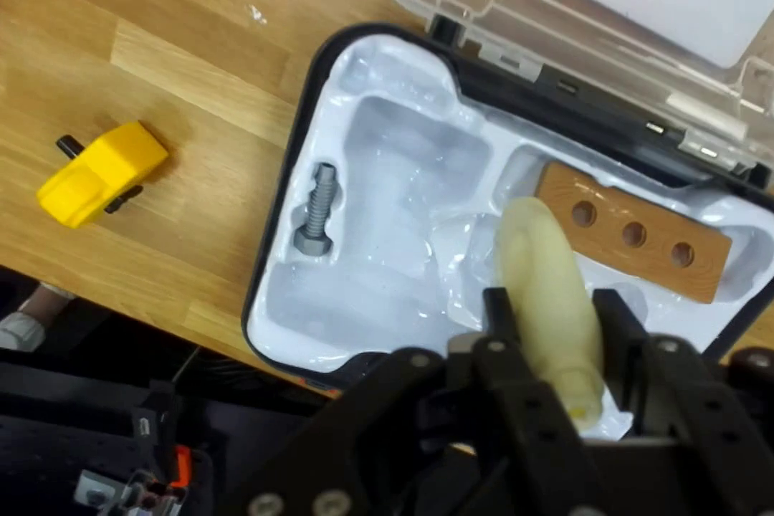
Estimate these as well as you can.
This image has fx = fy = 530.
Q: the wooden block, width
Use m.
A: 0.039 m
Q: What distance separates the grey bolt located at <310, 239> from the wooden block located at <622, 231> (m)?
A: 0.166 m
